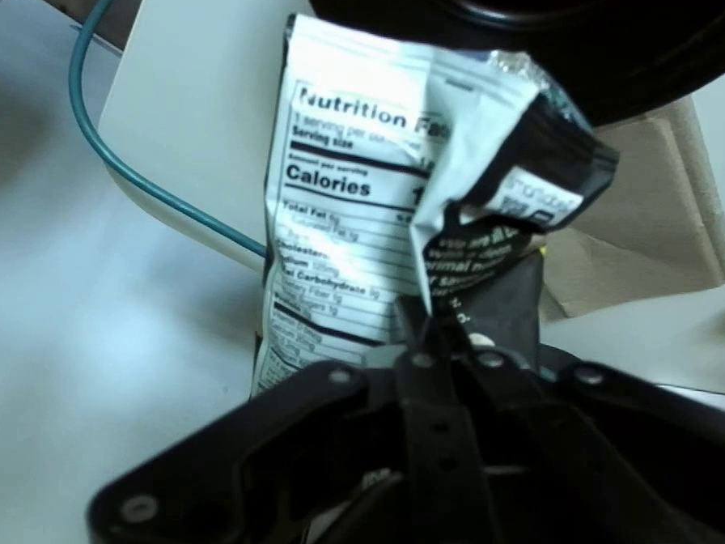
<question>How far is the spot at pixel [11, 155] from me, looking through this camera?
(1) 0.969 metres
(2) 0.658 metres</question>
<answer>1</answer>
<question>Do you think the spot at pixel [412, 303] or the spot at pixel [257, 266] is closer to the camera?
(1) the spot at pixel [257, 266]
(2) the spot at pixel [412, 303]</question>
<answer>2</answer>
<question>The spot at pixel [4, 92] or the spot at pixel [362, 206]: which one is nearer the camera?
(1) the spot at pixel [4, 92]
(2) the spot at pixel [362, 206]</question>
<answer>2</answer>
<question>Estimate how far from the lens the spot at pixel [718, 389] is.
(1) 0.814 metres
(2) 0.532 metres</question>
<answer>2</answer>
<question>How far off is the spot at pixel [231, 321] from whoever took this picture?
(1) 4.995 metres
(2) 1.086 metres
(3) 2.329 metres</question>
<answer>2</answer>
